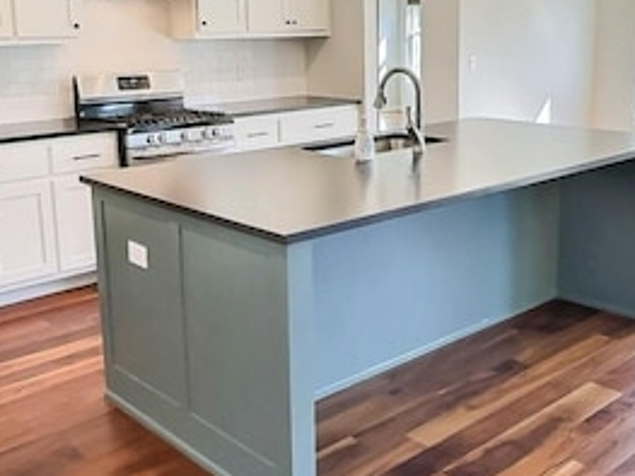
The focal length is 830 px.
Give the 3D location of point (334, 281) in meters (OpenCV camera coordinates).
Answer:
(0.07, 0.16, 3.25)

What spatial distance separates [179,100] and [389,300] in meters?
2.50

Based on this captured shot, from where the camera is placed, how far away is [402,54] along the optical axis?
29.9 feet

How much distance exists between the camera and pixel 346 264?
10.7 feet

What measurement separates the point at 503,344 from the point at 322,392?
0.97 m

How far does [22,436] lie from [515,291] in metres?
2.37

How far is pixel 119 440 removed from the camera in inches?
122

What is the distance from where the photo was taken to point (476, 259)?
3.90 m

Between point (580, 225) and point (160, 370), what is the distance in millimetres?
2357

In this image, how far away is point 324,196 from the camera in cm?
271

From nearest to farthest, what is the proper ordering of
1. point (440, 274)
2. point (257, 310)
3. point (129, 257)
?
point (257, 310)
point (129, 257)
point (440, 274)

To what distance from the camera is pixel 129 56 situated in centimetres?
522

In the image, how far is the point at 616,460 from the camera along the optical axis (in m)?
2.86

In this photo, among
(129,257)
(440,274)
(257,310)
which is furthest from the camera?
(440,274)

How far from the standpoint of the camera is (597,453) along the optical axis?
9.55 feet

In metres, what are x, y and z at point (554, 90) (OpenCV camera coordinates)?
(2.19, -1.37, 7.46)

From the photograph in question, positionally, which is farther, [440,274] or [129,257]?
[440,274]

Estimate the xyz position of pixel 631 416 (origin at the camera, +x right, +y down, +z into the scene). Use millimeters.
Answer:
(1203, 676, 3162)

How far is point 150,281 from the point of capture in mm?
3000

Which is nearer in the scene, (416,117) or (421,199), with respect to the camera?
(421,199)

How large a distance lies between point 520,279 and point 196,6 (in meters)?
2.62

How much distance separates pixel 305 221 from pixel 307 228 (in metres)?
0.08
